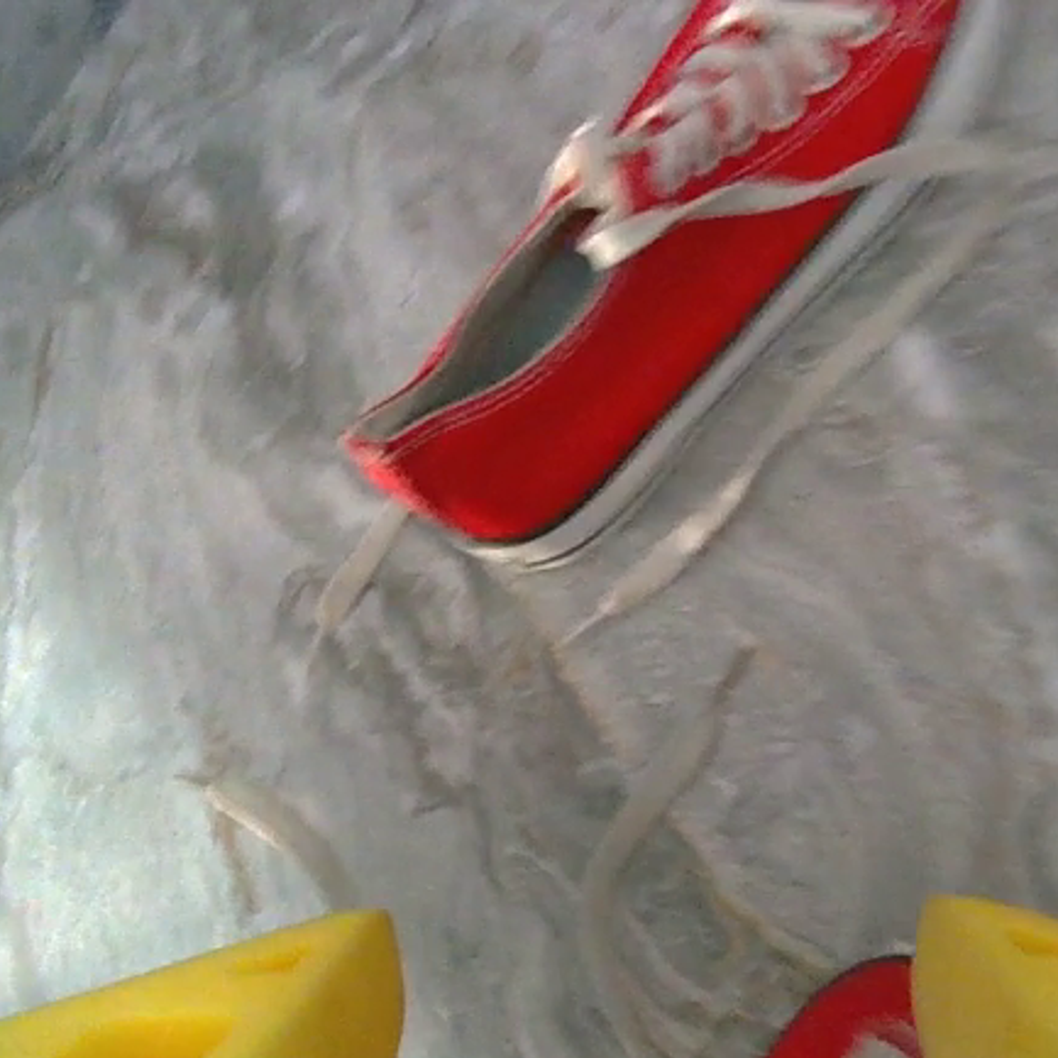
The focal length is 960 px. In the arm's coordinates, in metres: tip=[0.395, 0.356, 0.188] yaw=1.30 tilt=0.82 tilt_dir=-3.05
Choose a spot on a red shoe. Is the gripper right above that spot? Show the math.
Red shoe: pixel (695, 226)
Going straight down, the gripper lands at: (884, 910)
Offset right in the picture ≈ -0.024 m
Offset up in the picture ≈ 0.170 m
Picture right, in the arm's axes = (cos(yaw), sin(yaw)) = (cos(1.30), sin(1.30)) = (0.267, 0.964)
Picture up, in the arm's axes = (-sin(yaw), cos(yaw)) = (-0.964, 0.267)
Move = offset right × picture right + offset up × picture up = -0.024 × (0.267, 0.964) + 0.170 × (-0.964, 0.267) = (-0.170, 0.022) m
Target = tip + move = (0.395, 0.356) + (-0.170, 0.022) = (0.225, 0.378) m
Length of the move = √((-0.170)² + 0.022²) = 0.171 m
Lined up (within 0.02 m)? 0.171 ≥ 0.02, so no
